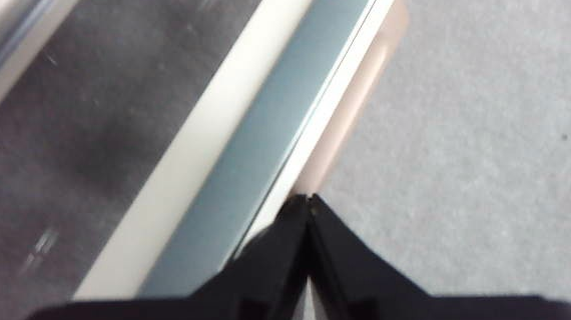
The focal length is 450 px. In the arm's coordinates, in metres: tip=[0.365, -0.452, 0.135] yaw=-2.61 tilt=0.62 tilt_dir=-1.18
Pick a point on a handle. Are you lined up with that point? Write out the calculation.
Handle: at (366, 92)
Spot straight below the gripper: (286, 230)
Offset right in the image ≈ 0.020 m
Offset up in the image ≈ 0.043 m
Image right, in the arm's axes = (cos(yaw), sin(yaw)) = (cos(-2.61), sin(-2.61)) = (-0.862, -0.507)
Image up, in the arm's axes = (-sin(yaw), cos(yaw)) = (0.507, -0.862)
Move = offset right * image right + offset up * image up = 0.020 * (-0.862, -0.507) + 0.043 * (0.507, -0.862) = (0.005, -0.047) m
Target = tip + move = (0.365, -0.452) + (0.005, -0.047) = (0.370, -0.499) m
Distance to move = sqrt(0.005^2 + (-0.047)^2) = 0.047 m
Lined up (within 0.02 m)? 0.047 >= 0.02, so no
